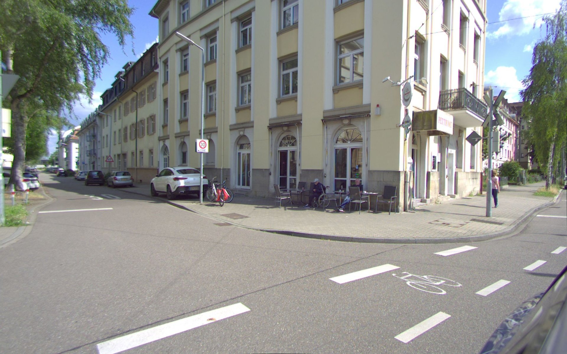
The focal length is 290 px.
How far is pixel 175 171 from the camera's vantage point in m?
15.4

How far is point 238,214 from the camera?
36.9 ft

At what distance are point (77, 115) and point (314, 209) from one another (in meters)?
13.0

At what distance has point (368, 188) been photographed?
12.2 m

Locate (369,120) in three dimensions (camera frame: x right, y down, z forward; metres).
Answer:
(3.72, -2.14, 12.17)

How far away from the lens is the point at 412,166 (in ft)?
39.2

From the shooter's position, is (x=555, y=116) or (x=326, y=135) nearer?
(x=326, y=135)

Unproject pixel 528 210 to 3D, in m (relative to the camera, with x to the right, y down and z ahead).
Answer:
(10.52, 1.51, 12.41)

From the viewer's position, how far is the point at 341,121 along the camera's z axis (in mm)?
13122

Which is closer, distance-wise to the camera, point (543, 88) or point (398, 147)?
point (398, 147)

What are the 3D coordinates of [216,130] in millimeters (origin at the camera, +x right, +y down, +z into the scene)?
(-4230, -2792, 19520)

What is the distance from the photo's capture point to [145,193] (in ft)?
63.6

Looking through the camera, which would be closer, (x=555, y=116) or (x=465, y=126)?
(x=465, y=126)

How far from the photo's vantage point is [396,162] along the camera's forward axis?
37.3 feet

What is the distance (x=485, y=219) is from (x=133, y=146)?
33.2 metres

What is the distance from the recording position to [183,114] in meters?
23.4

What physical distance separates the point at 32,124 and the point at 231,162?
17.7 metres

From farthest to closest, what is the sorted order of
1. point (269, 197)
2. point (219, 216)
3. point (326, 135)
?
point (269, 197), point (326, 135), point (219, 216)

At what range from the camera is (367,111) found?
12.2m

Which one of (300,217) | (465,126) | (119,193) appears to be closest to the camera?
(300,217)

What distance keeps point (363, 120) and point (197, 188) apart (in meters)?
8.84

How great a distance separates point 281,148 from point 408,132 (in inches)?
264

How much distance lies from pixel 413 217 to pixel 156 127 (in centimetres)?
2413
